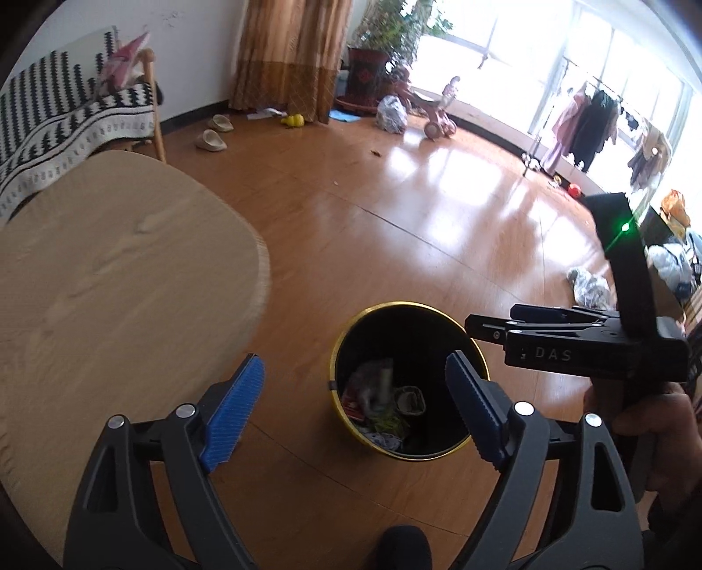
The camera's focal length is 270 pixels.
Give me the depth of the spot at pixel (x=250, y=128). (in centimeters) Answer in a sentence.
From where the picture was taken, the spot at pixel (x=250, y=128) is about 141.5 centimeters away.
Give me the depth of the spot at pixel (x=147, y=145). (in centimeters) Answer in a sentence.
From where the picture was taken, the spot at pixel (x=147, y=145) is about 116.0 centimeters away.
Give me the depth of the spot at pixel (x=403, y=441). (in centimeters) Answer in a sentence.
From where the picture was taken, the spot at pixel (x=403, y=441) is about 46.4 centimeters away.
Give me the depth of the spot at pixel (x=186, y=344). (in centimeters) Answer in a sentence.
From where the picture was taken, the spot at pixel (x=186, y=344) is about 13.5 centimeters away.
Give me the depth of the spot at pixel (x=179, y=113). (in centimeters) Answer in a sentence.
From where the picture was taken, the spot at pixel (x=179, y=113) is about 133.2 centimeters away.
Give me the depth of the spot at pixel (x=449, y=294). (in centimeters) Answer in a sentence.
From where the picture was taken, the spot at pixel (x=449, y=294) is about 80.4 centimeters away.
